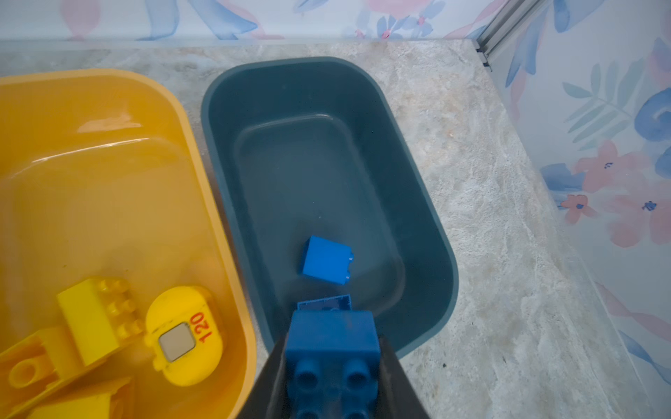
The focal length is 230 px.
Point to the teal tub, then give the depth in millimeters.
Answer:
(410, 203), 223 millimeters

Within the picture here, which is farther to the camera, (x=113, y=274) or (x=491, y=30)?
(x=491, y=30)

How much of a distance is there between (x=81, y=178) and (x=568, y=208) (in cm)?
64.6

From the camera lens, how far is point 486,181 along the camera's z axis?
1.065 feet

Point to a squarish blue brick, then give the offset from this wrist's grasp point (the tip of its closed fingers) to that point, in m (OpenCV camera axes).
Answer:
[327, 259], offset (-0.002, -0.014, 0.110)

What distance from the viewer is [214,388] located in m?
0.176

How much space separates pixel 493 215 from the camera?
0.312m

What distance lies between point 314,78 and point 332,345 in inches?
8.89

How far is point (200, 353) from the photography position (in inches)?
6.47

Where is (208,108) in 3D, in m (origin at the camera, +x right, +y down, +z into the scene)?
(-0.091, -0.075, 0.177)

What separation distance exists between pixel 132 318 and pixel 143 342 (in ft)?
0.072

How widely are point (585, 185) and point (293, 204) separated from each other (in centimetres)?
46.2

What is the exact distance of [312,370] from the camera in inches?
2.77

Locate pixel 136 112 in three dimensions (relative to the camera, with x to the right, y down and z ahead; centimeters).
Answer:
(-15.9, -7.9, 19.3)

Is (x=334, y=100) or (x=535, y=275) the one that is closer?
(x=334, y=100)

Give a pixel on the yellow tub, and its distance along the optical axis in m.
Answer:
(108, 182), 0.204 m

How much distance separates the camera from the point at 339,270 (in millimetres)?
205

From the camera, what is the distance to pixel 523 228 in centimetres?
32.0

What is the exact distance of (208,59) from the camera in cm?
26.2
